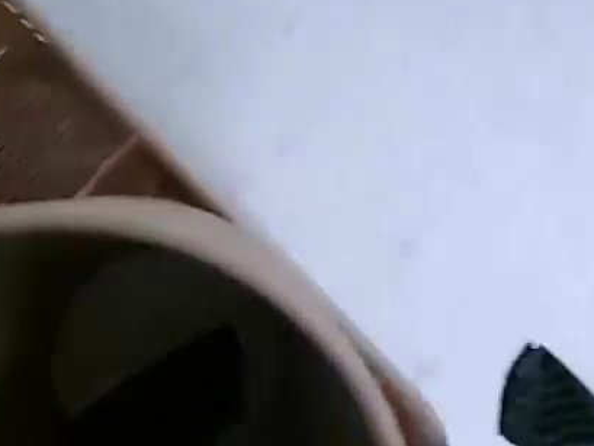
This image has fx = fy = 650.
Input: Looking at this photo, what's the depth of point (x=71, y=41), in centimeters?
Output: 23.8 centimeters
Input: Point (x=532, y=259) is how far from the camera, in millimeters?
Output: 274 millimeters
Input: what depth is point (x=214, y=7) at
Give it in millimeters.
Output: 248 millimeters
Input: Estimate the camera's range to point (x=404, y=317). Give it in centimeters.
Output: 26.4 centimeters
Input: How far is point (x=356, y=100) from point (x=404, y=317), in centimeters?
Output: 8.8 centimeters
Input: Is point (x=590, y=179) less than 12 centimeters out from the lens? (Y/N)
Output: N
